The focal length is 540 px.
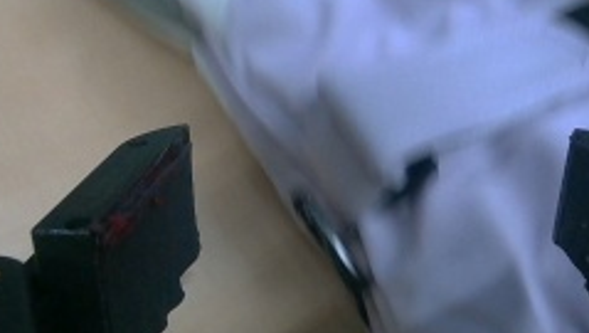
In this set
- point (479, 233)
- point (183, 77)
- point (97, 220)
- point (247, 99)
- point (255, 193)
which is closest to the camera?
point (97, 220)

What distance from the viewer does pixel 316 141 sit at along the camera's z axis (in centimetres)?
12.9

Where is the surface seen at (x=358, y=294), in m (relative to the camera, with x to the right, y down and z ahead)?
(0.015, 0.030, 0.125)

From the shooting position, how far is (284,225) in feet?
0.574

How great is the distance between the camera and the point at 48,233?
0.216ft

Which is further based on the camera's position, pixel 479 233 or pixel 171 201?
pixel 479 233

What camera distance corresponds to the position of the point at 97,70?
0.648 ft

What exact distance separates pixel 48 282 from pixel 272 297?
0.334ft

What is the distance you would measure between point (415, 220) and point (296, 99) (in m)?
0.043

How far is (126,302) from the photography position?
0.238 ft

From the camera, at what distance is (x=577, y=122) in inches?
4.48

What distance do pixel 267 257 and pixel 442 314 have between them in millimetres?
72

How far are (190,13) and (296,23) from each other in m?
0.035

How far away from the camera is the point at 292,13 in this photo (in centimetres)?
13.8

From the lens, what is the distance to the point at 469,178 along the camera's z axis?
11.1 cm

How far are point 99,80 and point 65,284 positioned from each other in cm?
14.2

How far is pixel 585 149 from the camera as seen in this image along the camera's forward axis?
0.082m

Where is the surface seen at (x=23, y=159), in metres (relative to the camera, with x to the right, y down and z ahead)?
(-0.087, -0.003, 0.178)

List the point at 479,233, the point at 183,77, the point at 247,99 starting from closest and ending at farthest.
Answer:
the point at 479,233 → the point at 247,99 → the point at 183,77

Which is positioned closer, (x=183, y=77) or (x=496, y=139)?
(x=496, y=139)

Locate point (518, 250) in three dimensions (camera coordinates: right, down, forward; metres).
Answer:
(0.042, 0.016, 0.099)

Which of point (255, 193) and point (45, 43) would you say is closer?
point (255, 193)
